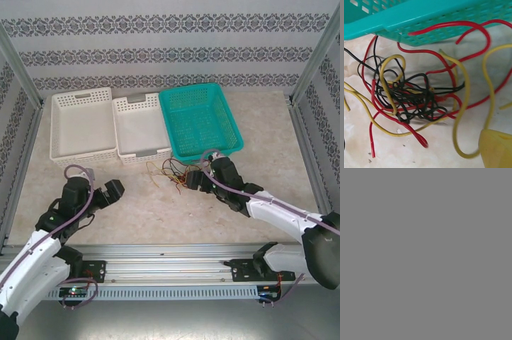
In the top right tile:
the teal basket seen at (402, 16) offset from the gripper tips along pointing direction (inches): 1.4
